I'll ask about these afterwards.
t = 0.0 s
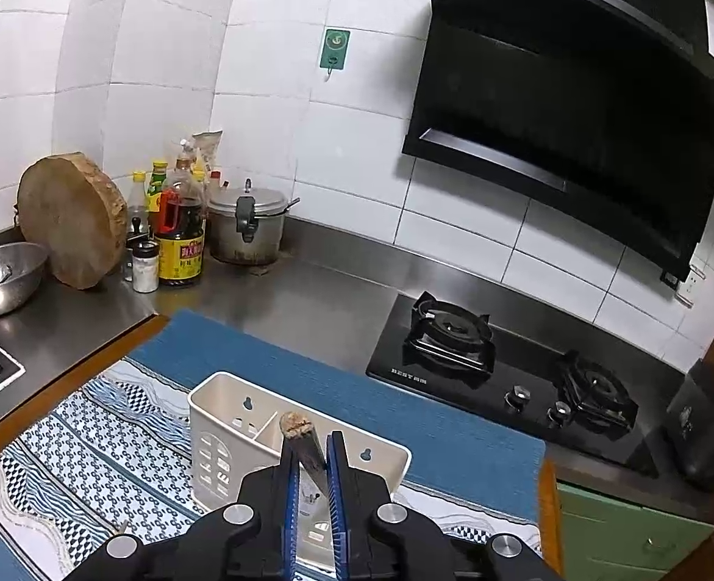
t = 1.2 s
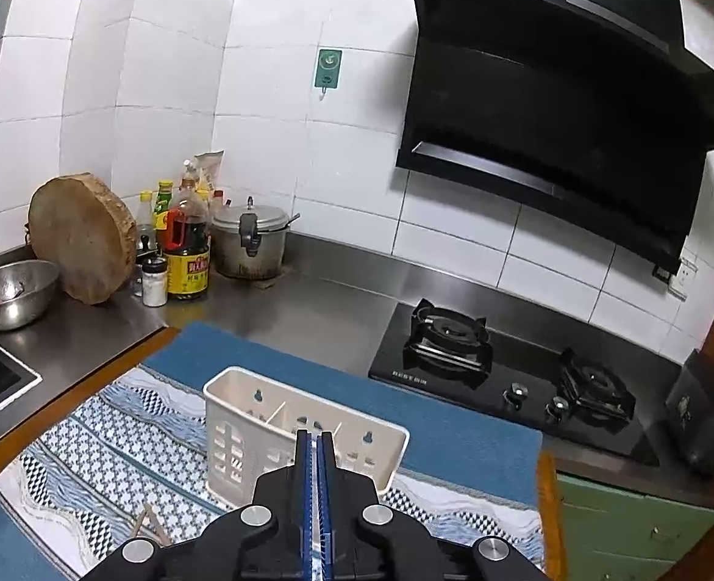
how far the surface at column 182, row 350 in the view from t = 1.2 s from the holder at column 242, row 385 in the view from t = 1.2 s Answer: Straight line: 0.302 m.
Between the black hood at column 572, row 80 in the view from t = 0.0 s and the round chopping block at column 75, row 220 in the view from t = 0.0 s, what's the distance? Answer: It comes to 1.175 m.
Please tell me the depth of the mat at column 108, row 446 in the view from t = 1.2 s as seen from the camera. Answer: It's roughly 0.374 m from the lens.
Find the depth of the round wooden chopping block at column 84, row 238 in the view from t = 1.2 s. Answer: It's 0.665 m away.
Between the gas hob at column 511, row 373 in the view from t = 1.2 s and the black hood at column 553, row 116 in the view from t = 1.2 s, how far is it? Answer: Looks like 0.663 m.
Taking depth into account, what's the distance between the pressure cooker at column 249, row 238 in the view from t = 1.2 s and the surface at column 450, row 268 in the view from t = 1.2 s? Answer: Somewhere around 0.573 m.
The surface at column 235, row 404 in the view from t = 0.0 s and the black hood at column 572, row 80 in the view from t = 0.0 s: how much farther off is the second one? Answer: About 0.374 m further away.
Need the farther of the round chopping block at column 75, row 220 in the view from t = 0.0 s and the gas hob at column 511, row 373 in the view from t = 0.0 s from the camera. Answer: the gas hob
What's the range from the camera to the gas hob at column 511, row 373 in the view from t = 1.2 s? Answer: About 0.839 m.
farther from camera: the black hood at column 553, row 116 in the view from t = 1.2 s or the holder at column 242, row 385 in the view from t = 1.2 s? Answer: The black hood.
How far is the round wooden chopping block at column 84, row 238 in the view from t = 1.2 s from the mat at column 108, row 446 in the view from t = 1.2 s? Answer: That's roughly 0.516 m.
